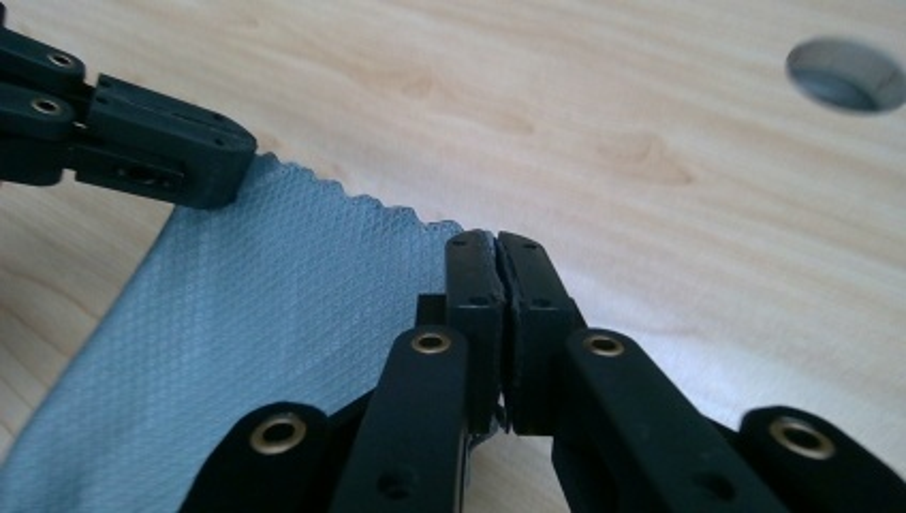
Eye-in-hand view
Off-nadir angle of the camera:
28°
